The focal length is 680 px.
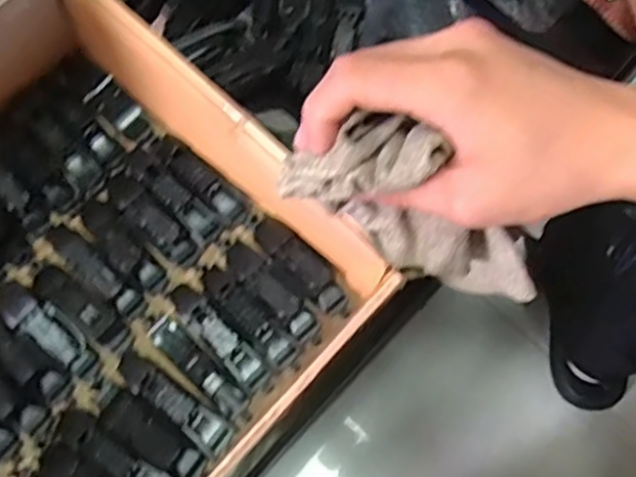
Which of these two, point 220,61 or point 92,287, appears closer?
point 92,287

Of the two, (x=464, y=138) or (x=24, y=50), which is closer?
(x=464, y=138)

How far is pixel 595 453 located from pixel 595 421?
0.04 metres

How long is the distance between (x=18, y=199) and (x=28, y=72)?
3.85 inches

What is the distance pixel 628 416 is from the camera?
807 millimetres

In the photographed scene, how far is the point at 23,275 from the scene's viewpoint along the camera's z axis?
42.3cm

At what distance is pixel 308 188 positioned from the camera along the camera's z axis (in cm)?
30.0

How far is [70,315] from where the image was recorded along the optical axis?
400 millimetres

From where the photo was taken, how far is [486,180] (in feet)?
0.91

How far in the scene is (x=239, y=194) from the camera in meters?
0.43

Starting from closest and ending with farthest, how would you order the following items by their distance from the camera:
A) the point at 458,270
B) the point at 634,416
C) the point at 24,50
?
the point at 458,270 < the point at 24,50 < the point at 634,416

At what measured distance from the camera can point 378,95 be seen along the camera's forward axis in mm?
264

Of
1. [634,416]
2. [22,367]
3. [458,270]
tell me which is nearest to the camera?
[458,270]

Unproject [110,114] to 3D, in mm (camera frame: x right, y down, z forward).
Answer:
(-137, -82, 454)

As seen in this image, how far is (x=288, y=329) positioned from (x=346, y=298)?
42 mm

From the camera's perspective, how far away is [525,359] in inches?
33.10

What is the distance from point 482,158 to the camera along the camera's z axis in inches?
10.73

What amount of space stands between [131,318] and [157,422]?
0.07 m

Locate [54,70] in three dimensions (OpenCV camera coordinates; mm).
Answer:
(-175, -111, 458)

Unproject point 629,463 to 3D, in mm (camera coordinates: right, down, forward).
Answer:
(372, 269, 805)

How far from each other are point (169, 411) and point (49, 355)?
79 millimetres

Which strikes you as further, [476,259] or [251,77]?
[251,77]
